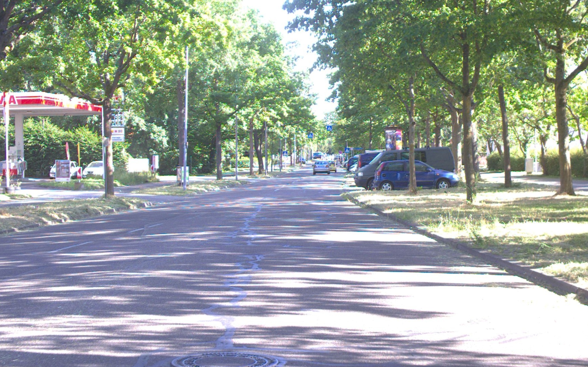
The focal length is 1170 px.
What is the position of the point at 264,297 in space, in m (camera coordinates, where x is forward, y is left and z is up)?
(12.55, 0.32, -1.22)

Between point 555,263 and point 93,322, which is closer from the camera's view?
point 93,322

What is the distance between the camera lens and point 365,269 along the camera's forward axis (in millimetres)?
15998

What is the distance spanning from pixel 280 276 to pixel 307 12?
2195cm

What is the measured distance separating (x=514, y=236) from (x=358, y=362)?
510 inches

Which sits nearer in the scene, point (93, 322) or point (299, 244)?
point (93, 322)

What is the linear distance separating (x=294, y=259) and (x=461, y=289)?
4.10 metres

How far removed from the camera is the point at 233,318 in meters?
11.1

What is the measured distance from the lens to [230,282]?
14280mm

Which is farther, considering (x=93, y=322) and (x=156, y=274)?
(x=156, y=274)

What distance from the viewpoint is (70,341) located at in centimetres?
969

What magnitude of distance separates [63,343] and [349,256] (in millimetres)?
9081

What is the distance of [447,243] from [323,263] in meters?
4.98

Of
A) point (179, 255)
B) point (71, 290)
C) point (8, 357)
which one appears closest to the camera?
point (8, 357)

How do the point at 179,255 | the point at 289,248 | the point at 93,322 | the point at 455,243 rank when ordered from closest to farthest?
the point at 93,322 < the point at 179,255 < the point at 289,248 < the point at 455,243

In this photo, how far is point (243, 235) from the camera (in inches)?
891

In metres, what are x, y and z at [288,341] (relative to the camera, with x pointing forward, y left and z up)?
(9.67, 0.04, -1.30)

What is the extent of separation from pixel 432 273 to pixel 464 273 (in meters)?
0.43

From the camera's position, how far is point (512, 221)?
25.5m

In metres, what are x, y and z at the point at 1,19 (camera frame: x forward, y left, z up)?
(33.66, 8.43, 4.70)

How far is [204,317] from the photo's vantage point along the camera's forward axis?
1110 cm

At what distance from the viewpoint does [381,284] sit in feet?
46.7

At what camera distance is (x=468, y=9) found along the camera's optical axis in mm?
30696
